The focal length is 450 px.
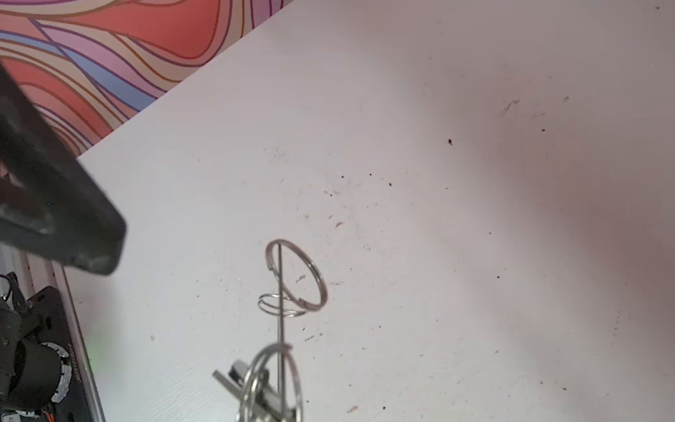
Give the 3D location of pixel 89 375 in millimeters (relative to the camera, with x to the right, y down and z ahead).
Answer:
(-261, 161, 426)

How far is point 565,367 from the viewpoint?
36.7 cm

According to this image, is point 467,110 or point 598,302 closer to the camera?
point 598,302

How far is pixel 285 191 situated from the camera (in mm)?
484

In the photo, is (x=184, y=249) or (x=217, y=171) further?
(x=217, y=171)

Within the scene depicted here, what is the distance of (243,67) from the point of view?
1.903 ft

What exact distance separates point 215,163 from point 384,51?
0.235 meters

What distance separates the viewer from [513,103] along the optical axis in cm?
48.4

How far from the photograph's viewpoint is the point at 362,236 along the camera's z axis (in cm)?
44.5

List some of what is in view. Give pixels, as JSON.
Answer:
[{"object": "dark tag", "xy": [238, 374]}]

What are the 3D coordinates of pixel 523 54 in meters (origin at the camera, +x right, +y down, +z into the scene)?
(0.190, -0.153, 0.510)

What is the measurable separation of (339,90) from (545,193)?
0.790ft

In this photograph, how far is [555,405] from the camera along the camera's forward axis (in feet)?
1.172

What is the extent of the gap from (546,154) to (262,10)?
432mm

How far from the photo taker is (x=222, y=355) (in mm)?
413

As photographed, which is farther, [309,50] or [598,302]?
[309,50]

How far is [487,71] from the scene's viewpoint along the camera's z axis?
1.666 feet

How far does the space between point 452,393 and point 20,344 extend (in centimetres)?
38.4
